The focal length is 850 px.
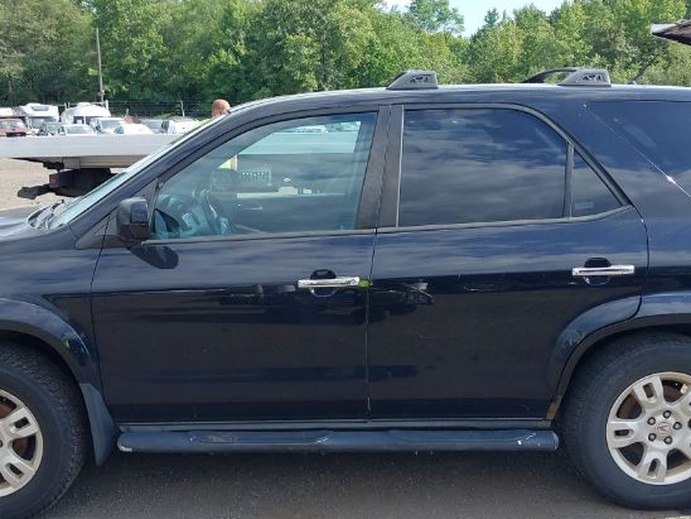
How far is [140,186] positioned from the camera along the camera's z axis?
383 centimetres

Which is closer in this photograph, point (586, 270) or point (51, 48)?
point (586, 270)

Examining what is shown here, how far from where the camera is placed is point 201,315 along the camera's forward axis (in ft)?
12.1

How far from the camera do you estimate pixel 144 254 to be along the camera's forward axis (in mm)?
3720

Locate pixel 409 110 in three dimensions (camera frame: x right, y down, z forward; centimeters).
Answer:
(29, -68, 392)

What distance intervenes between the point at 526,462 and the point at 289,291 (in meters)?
1.69

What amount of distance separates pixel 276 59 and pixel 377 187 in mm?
58807

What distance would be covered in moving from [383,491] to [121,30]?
80.8 m

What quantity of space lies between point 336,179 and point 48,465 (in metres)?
1.80

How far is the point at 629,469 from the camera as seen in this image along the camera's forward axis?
3.80m

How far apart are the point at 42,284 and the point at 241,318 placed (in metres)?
0.87

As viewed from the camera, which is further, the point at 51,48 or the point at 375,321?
the point at 51,48

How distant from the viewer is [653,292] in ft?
12.1

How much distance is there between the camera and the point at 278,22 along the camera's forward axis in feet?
198

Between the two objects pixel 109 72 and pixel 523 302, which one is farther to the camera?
pixel 109 72

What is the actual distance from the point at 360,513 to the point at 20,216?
2.35 metres

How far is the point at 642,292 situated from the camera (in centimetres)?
368

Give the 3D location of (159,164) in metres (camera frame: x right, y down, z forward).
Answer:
(-0.85, -0.43, 3.88)

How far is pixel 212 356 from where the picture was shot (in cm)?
371

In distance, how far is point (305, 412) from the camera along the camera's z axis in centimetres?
380

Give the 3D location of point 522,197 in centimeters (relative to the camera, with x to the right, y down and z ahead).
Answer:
(79, -28, 381)
